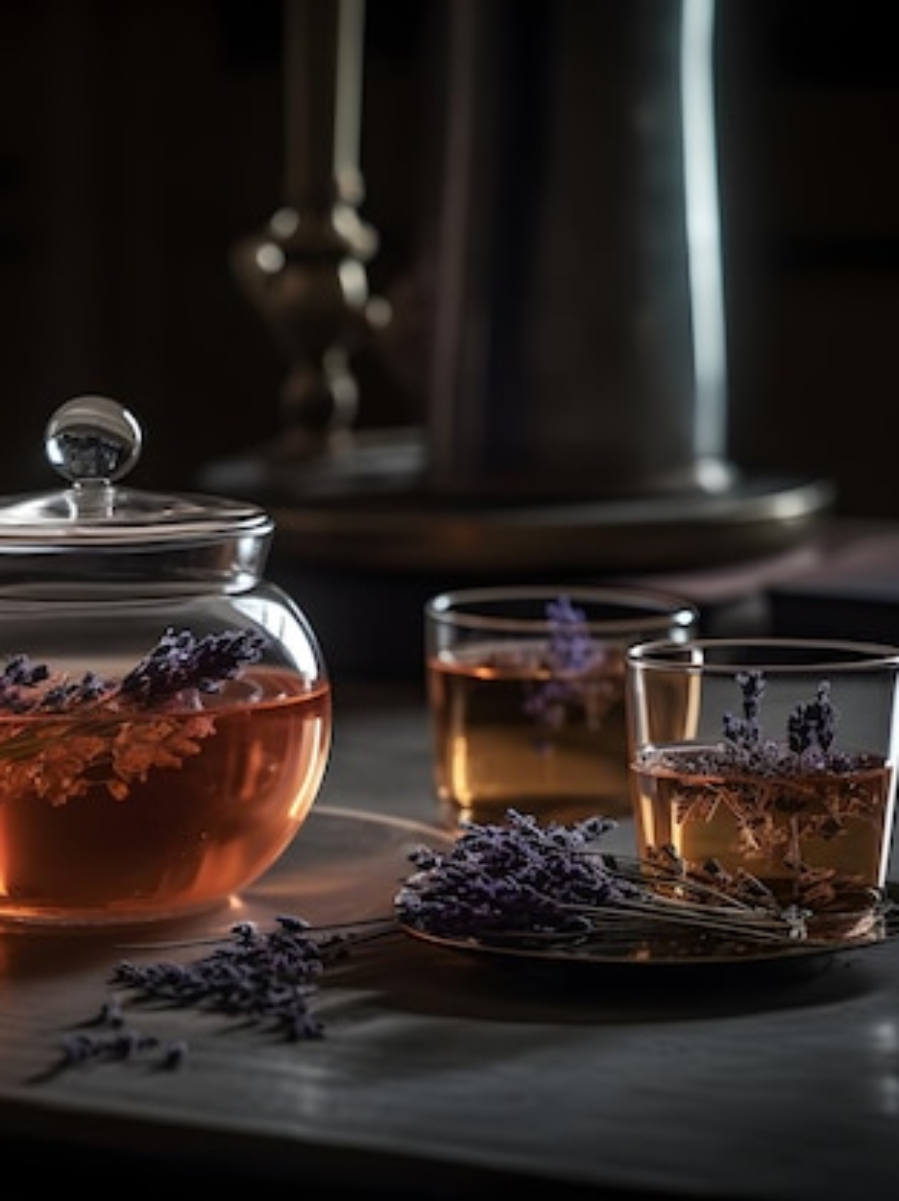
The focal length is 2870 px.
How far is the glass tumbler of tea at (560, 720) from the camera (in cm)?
105.3
